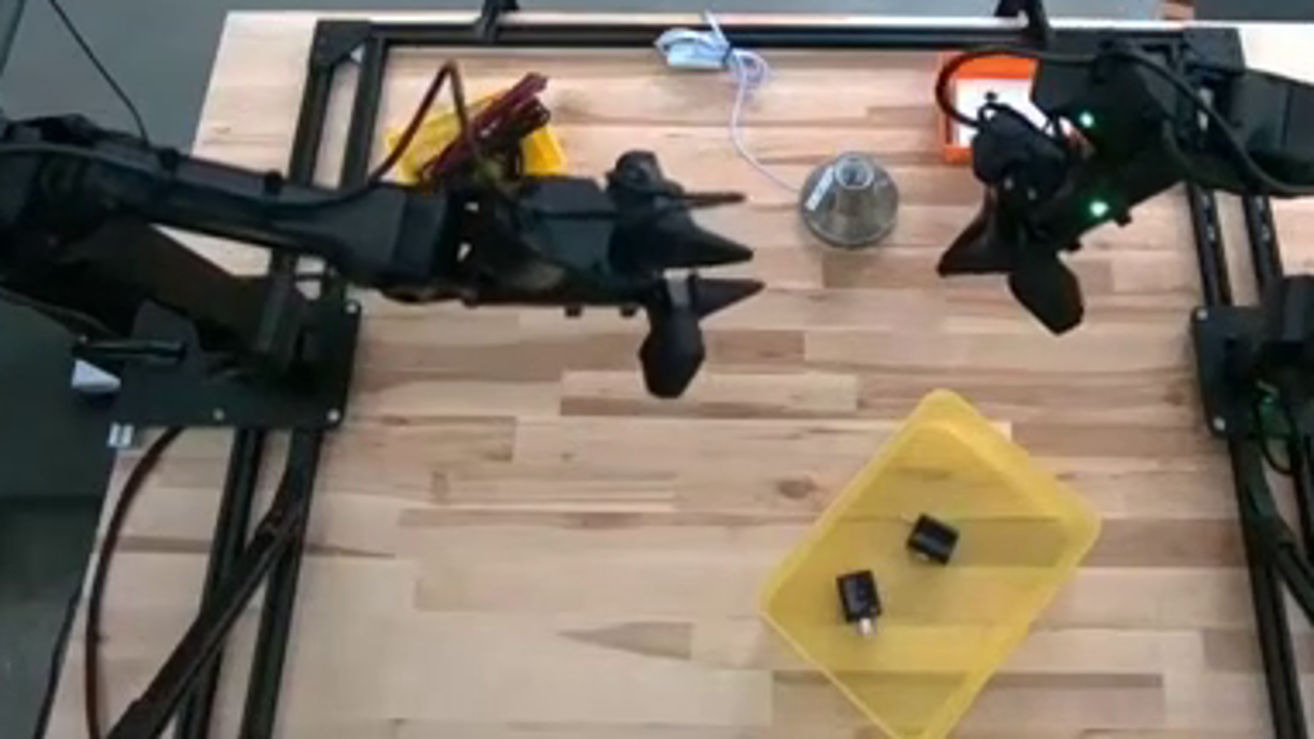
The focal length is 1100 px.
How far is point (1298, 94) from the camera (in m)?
0.69
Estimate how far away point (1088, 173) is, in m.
0.75
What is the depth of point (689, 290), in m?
0.78
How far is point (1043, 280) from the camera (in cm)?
72.1
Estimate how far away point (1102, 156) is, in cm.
75.5
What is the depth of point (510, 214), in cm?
66.0
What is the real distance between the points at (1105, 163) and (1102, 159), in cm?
0.5
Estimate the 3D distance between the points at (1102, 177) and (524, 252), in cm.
39.0
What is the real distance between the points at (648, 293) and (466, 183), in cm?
14.9
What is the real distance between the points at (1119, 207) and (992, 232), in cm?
8.8
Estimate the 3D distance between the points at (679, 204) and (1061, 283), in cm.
26.1
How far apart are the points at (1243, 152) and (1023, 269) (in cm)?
15.3
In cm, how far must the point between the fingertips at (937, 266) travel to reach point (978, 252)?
4.2
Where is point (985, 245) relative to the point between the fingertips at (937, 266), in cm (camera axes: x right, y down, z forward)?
2.8, -1.7, -4.5
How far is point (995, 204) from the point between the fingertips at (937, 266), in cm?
7.0
